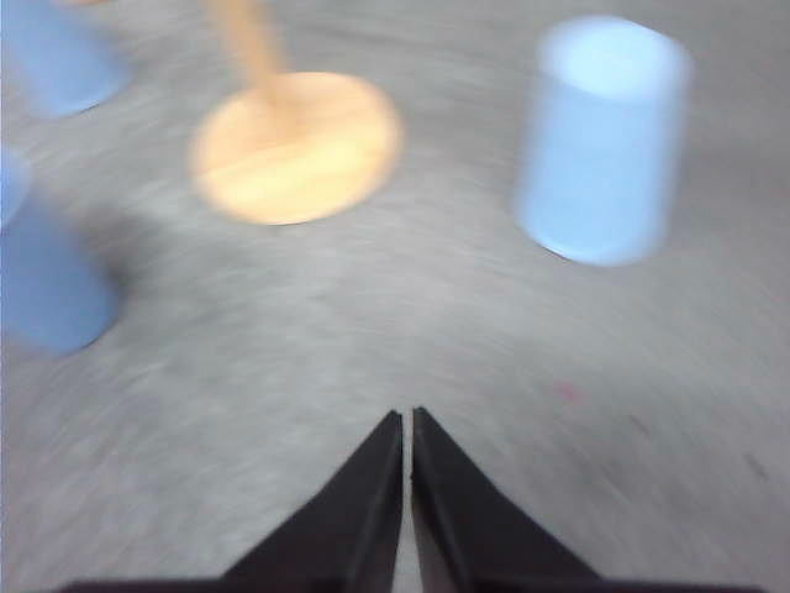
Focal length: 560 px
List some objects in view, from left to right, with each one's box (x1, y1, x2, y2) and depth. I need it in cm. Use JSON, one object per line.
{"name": "blue cup", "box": [0, 152, 117, 353], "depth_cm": 31.2}
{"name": "blue cup", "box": [1, 0, 127, 117], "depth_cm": 45.9}
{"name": "wooden paper towel holder", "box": [191, 0, 401, 225], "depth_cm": 40.1}
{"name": "blue cup", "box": [515, 16, 691, 266], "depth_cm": 28.4}

